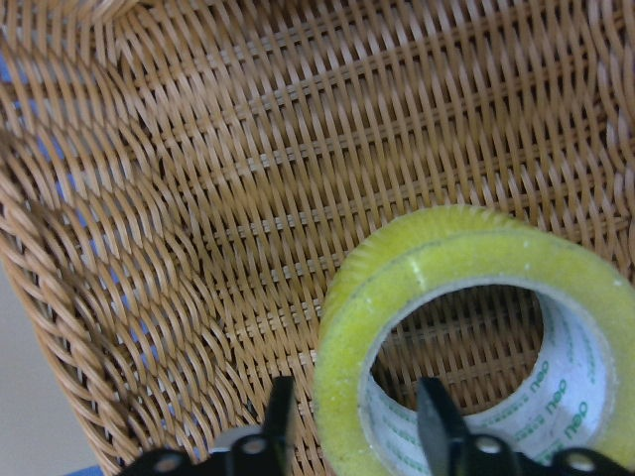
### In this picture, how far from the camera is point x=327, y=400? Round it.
~6 in.

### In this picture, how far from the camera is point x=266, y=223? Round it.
~8 in.

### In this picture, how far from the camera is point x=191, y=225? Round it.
~8 in.

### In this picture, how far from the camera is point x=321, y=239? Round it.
~8 in.

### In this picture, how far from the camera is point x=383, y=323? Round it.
~5 in.

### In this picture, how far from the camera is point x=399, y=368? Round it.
~8 in.

